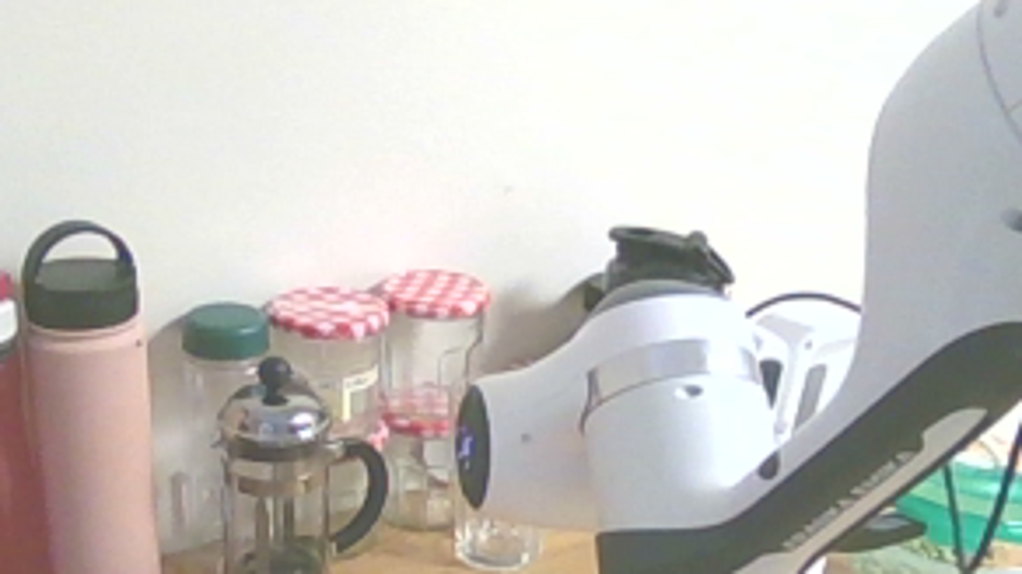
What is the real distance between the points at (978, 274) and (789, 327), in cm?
29.6
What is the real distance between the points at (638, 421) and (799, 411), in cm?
18.7
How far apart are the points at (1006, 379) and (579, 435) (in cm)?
24.8
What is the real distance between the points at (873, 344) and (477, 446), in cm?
25.6
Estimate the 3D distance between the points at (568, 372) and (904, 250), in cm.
22.1
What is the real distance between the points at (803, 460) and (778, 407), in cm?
20.9
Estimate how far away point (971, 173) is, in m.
0.50
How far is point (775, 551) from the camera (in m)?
0.62
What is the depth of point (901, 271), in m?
0.53
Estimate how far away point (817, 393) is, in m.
0.82
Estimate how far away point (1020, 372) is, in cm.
53.1
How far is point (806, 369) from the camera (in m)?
0.81
